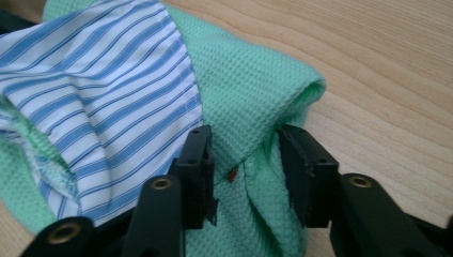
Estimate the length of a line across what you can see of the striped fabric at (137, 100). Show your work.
Real span ≈ 6.1 cm
Endpoints: (42, 132), (195, 82)
Span in the image = sqrt((195 - 42)^2 + (132 - 82)^2) = 161 px
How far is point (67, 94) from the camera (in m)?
0.09
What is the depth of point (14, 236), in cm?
8.8
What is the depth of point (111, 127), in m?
0.09
